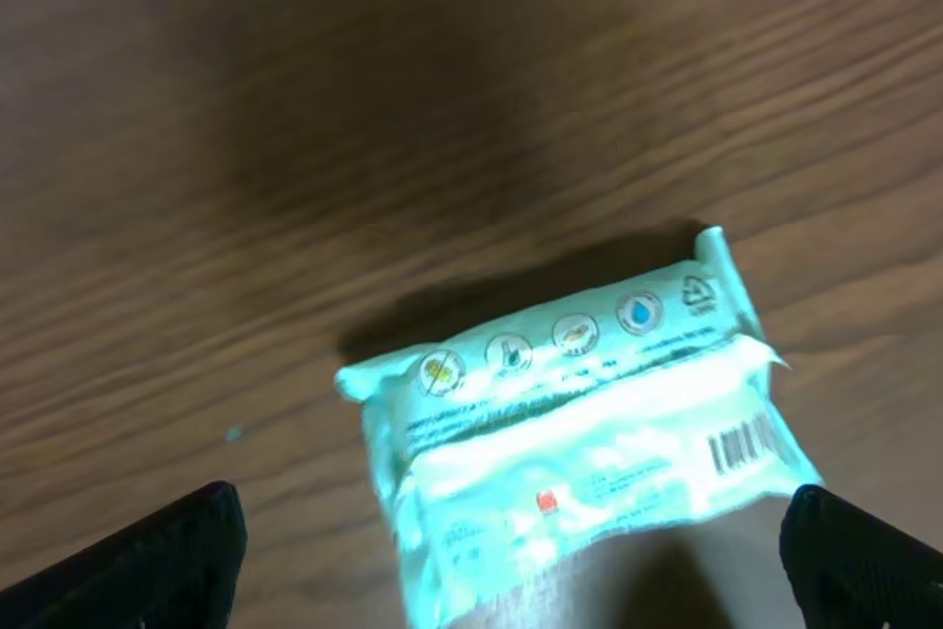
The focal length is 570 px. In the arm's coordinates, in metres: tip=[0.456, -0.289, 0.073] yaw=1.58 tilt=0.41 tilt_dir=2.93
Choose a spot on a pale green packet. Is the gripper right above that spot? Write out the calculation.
Pale green packet: at (453, 393)
Spot straight below the gripper: (484, 432)
Gap right in the image ≈ -0.009 m
Gap up in the image ≈ 0.009 m
Image right, in the arm's axes = (cos(yaw), sin(yaw)) = (cos(1.58), sin(1.58)) = (-0.009, 1.000)
Image up, in the arm's axes = (-sin(yaw), cos(yaw)) = (-1.000, -0.009)
Move = gap right × image right + gap up × image up = -0.009 × (-0.009, 1.000) + 0.009 × (-1.000, -0.009) = (-0.009, -0.009) m
Target = tip + move = (0.456, -0.289) + (-0.009, -0.009) = (0.447, -0.298) m
Length of the move = √((-0.009)² + (-0.009)²) = 0.013 m
Lined up (within 0.02 m)? 0.013 < 0.02, so yes
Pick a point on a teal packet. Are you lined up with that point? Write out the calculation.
Teal packet: at (577, 427)
Spot straight below the gripper: (484, 432)
Gap right in the image ≈ 0.024 m
Gap up in the image ≈ 0.001 m
Image right, in the arm's axes = (cos(yaw), sin(yaw)) = (cos(1.58), sin(1.58)) = (-0.009, 1.000)
Image up, in the arm's axes = (-sin(yaw), cos(yaw)) = (-1.000, -0.009)
Move = gap right × image right + gap up × image up = 0.024 × (-0.009, 1.000) + 0.001 × (-1.000, -0.009) = (-0.001, 0.024) m
Target = tip + move = (0.456, -0.289) + (-0.001, 0.024) = (0.455, -0.265) m
Length of the move = √((-0.001)² + 0.024²) = 0.024 m
Lined up (within 0.02 m)? 0.024 ≥ 0.02, so no
